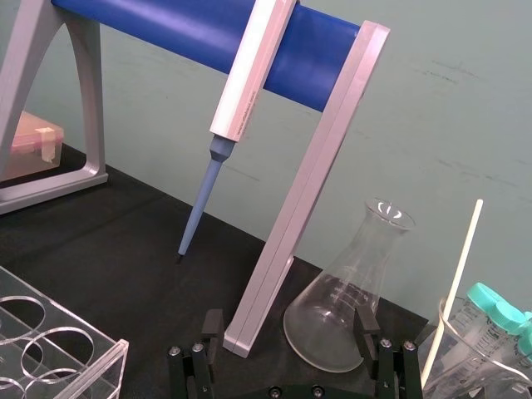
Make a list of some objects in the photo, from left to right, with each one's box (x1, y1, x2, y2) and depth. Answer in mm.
pipette stand: [0, 0, 108, 214], 279 mm
pink plastic box: [0, 111, 64, 181], 395 mm
white pipette: [177, 0, 298, 263], 223 mm
pipette stand: [224, 22, 389, 357], 258 mm
glass beaker: [283, 199, 415, 372], 277 mm
glass beaker: [423, 298, 532, 399], 244 mm

